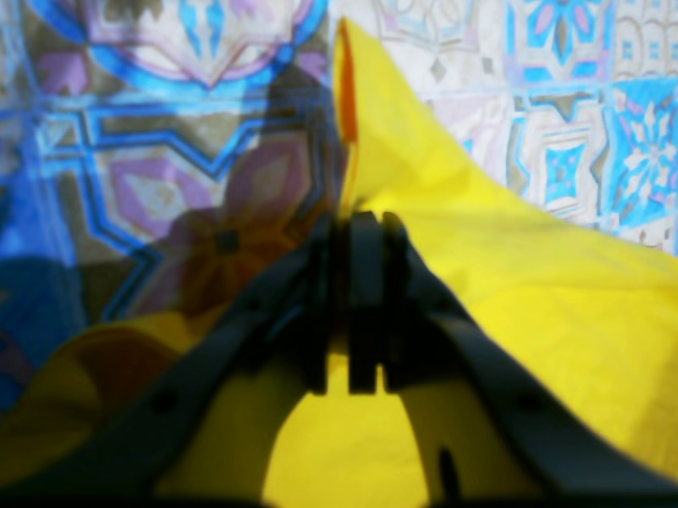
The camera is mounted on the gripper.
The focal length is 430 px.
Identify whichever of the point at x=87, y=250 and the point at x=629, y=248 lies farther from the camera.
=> the point at x=629, y=248
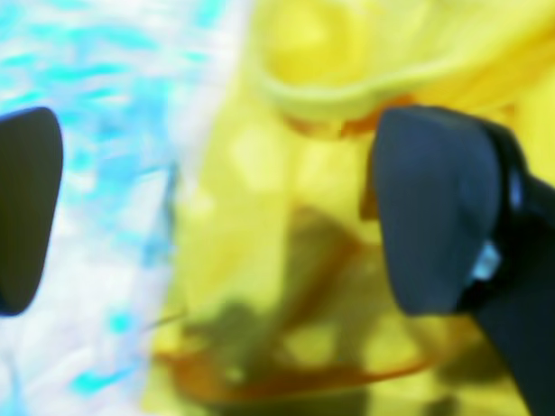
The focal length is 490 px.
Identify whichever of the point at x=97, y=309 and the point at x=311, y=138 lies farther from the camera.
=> the point at x=97, y=309
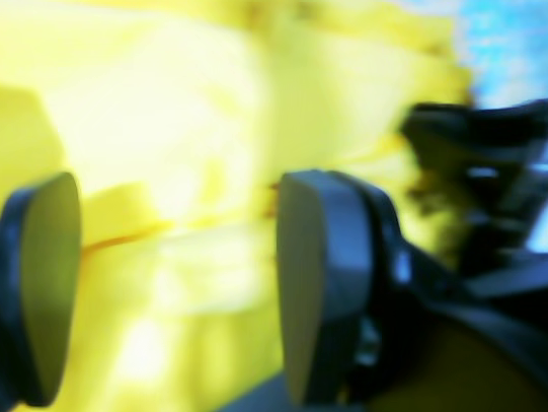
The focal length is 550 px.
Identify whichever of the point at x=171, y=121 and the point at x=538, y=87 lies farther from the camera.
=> the point at x=538, y=87
